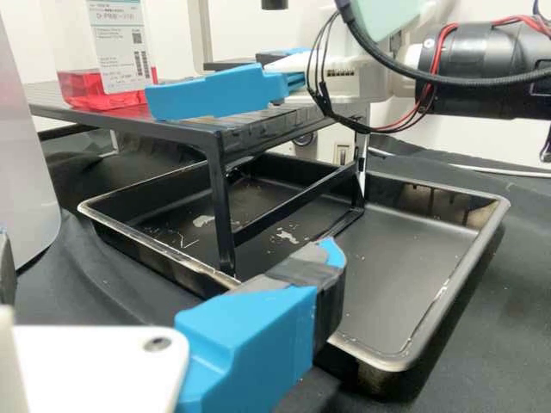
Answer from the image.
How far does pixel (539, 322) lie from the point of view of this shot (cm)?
29.0 cm
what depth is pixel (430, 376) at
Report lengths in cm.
25.0 cm
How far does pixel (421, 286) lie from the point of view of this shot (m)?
0.334 m
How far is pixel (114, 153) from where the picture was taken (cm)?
74.9 cm
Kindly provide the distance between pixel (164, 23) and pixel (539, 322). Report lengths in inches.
36.9 in
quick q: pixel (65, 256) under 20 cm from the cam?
no
